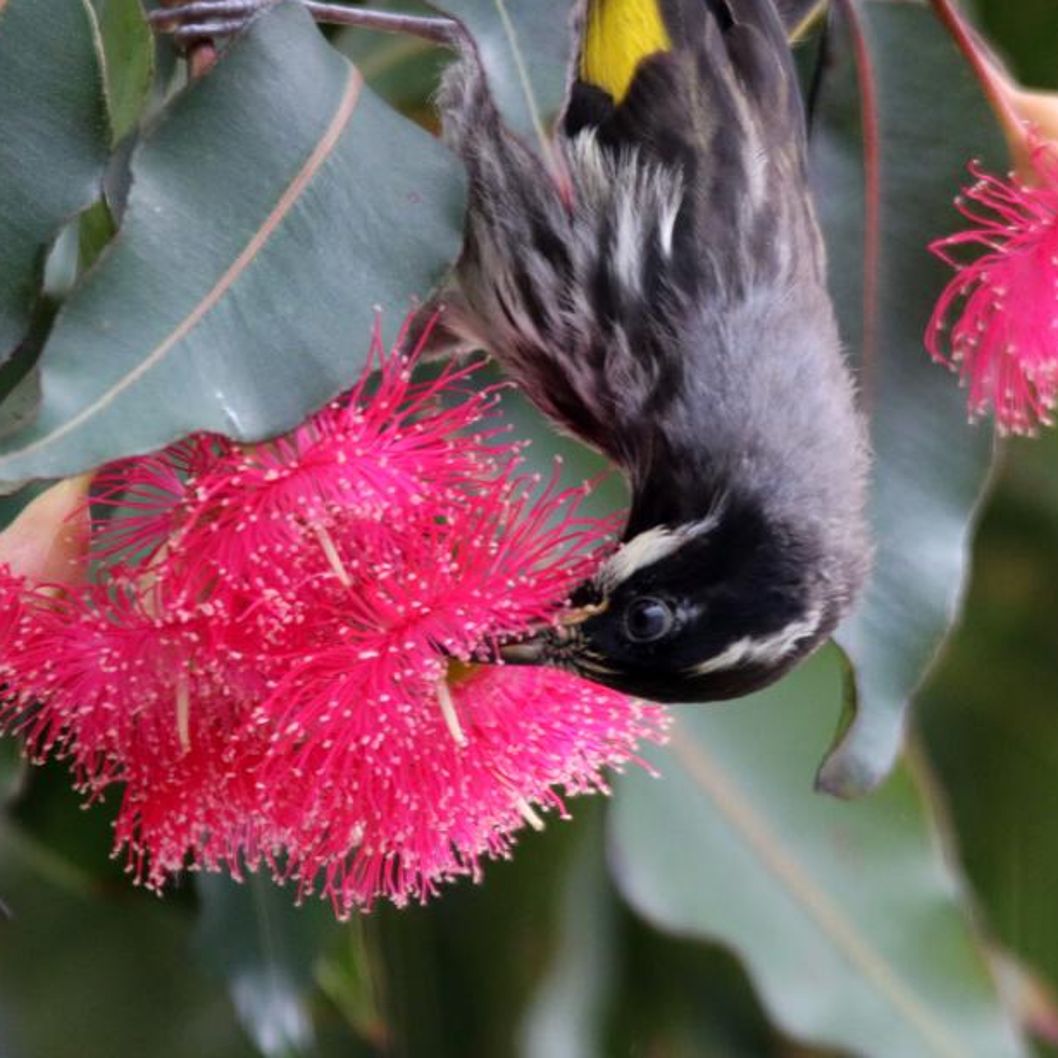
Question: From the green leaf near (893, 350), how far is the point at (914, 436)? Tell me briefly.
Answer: roughly 0.9 cm

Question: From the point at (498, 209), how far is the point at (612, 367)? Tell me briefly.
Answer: roughly 2.4 cm

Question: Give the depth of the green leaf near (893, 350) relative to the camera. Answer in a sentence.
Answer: The camera is 33.6 cm from the green leaf near (893, 350).

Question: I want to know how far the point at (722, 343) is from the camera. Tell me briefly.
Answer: Depth: 35.0 cm.

